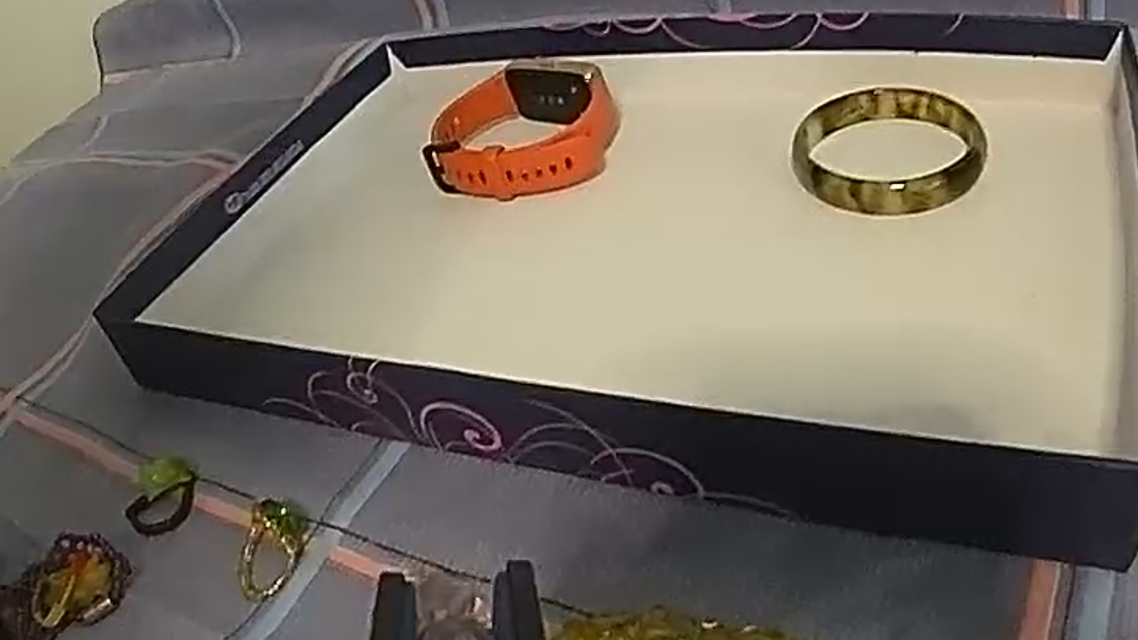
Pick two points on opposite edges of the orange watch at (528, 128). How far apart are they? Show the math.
Actual size ≈ 6.8 cm
Edge pixels: (425, 148), (617, 111)
Size in the image = sqrt((617 - 425)^2 + (148 - 111)^2) = 196 px
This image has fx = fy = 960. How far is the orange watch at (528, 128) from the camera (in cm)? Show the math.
Depth = focal length * actual size / size in the image = 960 * 6.8 / 196 = 33.3 cm
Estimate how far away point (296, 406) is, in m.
0.268
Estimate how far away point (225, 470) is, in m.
0.268
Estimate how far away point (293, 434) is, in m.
0.270
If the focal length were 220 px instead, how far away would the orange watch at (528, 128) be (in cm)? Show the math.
Depth = focal length * actual size / size in the image = 220 * 6.8 / 196 = 7.6 cm
